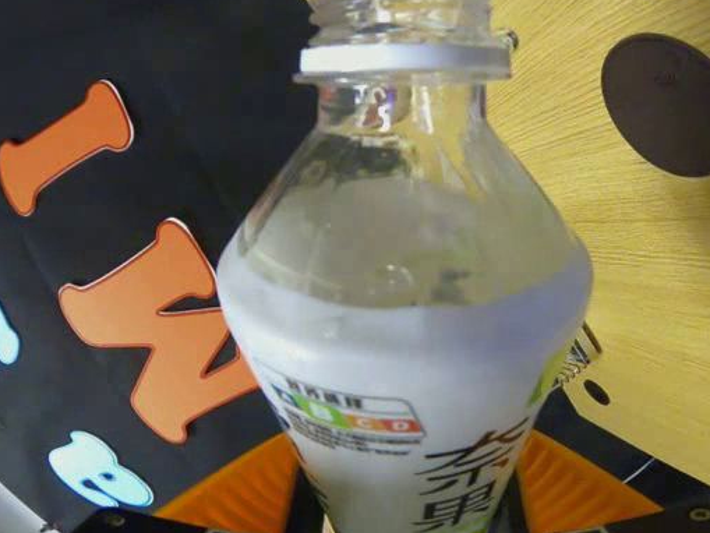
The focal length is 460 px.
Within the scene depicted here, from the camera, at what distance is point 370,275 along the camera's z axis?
61mm

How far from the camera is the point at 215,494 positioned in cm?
10.2

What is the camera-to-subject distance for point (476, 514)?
9.4 centimetres

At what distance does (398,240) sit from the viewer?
0.204 feet

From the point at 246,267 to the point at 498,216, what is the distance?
40 millimetres

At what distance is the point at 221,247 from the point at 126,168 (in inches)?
8.42

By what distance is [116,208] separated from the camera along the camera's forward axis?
645 millimetres

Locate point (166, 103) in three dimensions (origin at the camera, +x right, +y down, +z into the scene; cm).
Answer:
(-30.2, -28.1, 63.0)

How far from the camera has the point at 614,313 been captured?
0.375 meters

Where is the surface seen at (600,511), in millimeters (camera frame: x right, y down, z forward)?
(54, 68, 81)

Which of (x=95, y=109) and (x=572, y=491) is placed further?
(x=95, y=109)

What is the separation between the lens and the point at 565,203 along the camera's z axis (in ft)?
1.141

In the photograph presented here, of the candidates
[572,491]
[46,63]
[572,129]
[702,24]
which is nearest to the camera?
[572,491]

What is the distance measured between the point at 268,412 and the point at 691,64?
73.4 cm

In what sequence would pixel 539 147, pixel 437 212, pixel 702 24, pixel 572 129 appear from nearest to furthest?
pixel 437 212
pixel 702 24
pixel 572 129
pixel 539 147

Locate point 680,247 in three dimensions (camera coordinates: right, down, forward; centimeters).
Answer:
(21.7, -1.1, 25.1)

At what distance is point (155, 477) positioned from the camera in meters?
0.713

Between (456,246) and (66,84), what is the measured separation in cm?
83.1

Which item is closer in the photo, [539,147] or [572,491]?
[572,491]

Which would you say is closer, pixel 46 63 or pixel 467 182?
pixel 467 182

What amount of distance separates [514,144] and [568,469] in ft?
1.079

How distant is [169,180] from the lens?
646 millimetres
